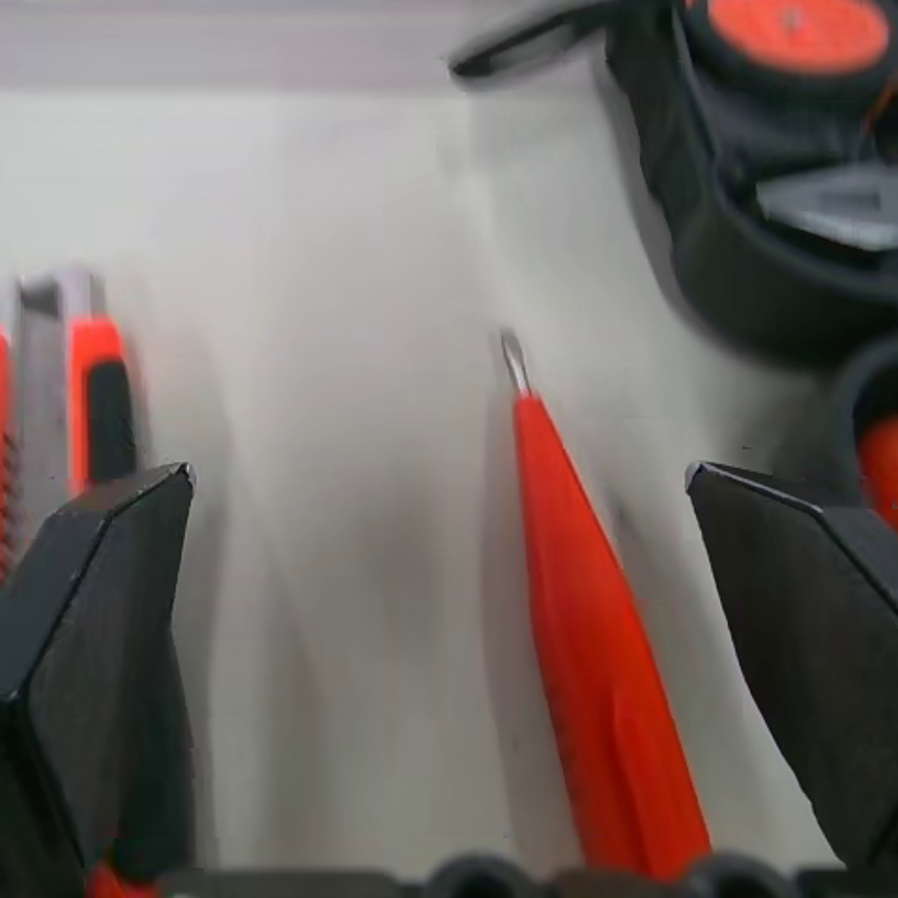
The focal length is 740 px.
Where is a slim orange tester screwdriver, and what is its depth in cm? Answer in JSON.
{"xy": [590, 638], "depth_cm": 11.0}
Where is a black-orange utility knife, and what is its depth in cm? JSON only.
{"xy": [28, 451], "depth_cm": 12.8}
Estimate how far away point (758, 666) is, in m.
0.085
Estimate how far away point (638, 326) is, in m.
0.155
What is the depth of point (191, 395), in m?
0.142
